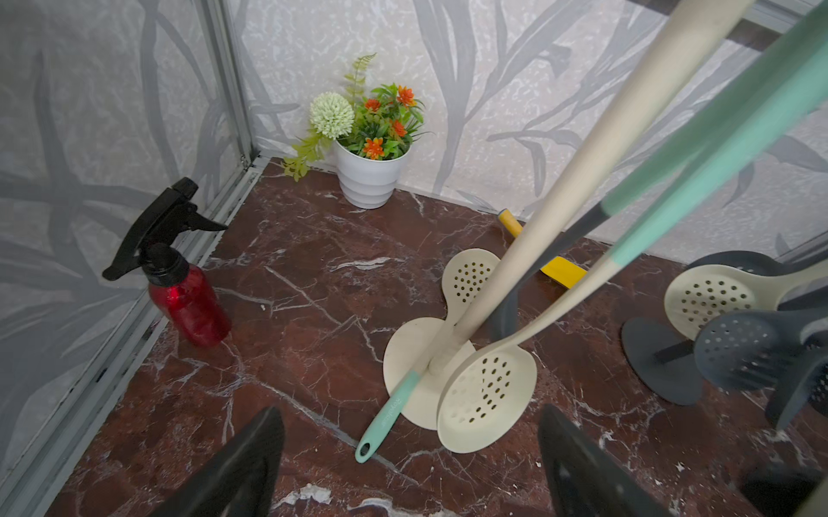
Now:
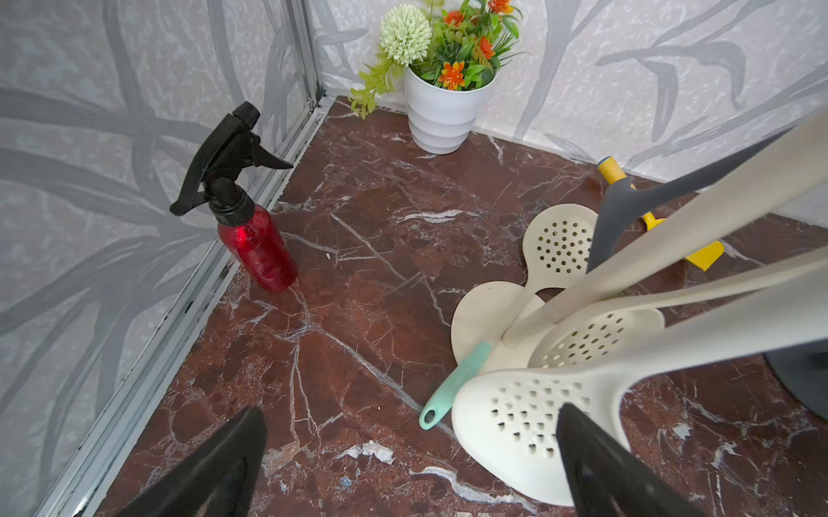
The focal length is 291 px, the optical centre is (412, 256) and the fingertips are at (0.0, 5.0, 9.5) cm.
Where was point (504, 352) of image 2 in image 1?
[430, 379]
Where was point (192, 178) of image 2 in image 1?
[128, 245]
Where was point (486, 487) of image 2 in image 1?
[419, 508]
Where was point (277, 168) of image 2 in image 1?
[214, 230]
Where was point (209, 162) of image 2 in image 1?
[147, 231]
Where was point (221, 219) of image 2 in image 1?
[153, 280]
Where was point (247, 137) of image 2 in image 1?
[185, 206]
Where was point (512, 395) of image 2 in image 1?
[438, 420]
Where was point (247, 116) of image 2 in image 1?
[186, 189]
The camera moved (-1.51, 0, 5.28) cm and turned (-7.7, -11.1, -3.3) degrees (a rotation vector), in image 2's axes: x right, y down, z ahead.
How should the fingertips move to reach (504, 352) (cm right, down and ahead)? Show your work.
In image 1: (430, 379)
Lens distortion: small
With the camera's turn undone = (430, 379) rotated by (7.7, 11.1, 3.3) degrees = (480, 340)
Parallax in x = 480 - 504 = -24 px
Pixels from centre = 480 - 412 = 68 px
Depth = (focal length × move right - pixels from centre × move ahead) / parallax = (291 × (-1.51) - 68 × 5.28) / (-24) = (-439.41 - 359.04) / (-24) = -798.45 / (-24) = 33.3 cm
Right of the camera ≈ 10.5 cm
Down from the camera ≈ 10.2 cm
Offset = (right, down, depth) - fingertips = (10.5, 10.2, 33.3) - (0.0, 5.0, 9.5) = (10.5, 5.2, 23.8) cm
Between the fingers? no
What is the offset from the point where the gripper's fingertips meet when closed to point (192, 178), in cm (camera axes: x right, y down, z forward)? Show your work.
In image 1: (128, 245)
Lens distortion: small
With the camera's turn undone = (128, 245) rotated by (7.7, 11.1, 3.3) degrees = (220, 197)
Parallax in x = 220 - 192 = 28 px
Pixels from centre = 220 - 412 = -192 px
Depth = (focal length × move right - pixels from centre × move ahead) / parallax = (291 × (-1.51) - (-192) × 5.28) / 28 = (-439.41 - (-1013.76)) / 28 = 574.35 / 28 = 20.5 cm
Right of the camera ≈ -15.6 cm
Down from the camera ≈ -5.2 cm
Offset = (right, down, depth) - fingertips = (-15.6, -5.2, 20.5) - (0.0, 5.0, 9.5) = (-15.6, -10.2, 11.0) cm
Between the fingers? no
